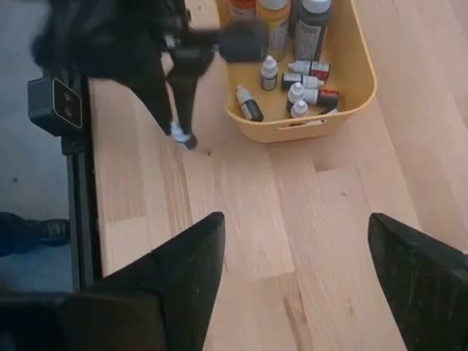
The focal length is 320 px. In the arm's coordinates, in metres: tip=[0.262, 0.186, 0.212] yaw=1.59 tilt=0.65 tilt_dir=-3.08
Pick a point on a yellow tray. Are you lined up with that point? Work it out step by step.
Yellow tray: pixel (344, 53)
Going straight down, the gripper lands at: (290, 256)
Offset right in the image ≈ 0.060 m
Offset up in the image ≈ 0.213 m
Image right, in the arm's axes = (cos(yaw), sin(yaw)) = (cos(1.59), sin(1.59)) = (-0.019, 1.000)
Image up, in the arm's axes = (-sin(yaw), cos(yaw)) = (-1.000, -0.019)
Move = offset right · image right + offset up · image up = 0.060 · (-0.019, 1.000) + 0.213 · (-1.000, -0.019) = (-0.214, 0.056) m
New position = tip + move = (0.262, 0.186) + (-0.214, 0.056) = (0.048, 0.242) m
Length of the move = √((-0.214)² + 0.056²) = 0.221 m
Lined up (within 0.02 m)? 0.221 ≥ 0.02, so no
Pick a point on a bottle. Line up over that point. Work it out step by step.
Bottle: pixel (314, 16)
Going straight down, the gripper lands at: (290, 256)
Offset right in the image ≈ 0.023 m
Offset up in the image ≈ 0.224 m
Image right, in the arm's axes = (cos(yaw), sin(yaw)) = (cos(1.59), sin(1.59)) = (-0.019, 1.000)
Image up, in the arm's axes = (-sin(yaw), cos(yaw)) = (-1.000, -0.019)
Move = offset right · image right + offset up · image up = 0.023 · (-0.019, 1.000) + 0.224 · (-1.000, -0.019) = (-0.224, 0.019) m
New position = tip + move = (0.262, 0.186) + (-0.224, 0.019) = (0.038, 0.205) m
Length of the move = √((-0.224)² + 0.019²) = 0.225 m
Lined up before moving (within 0.02 m)? 0.225 ≥ 0.02, so no
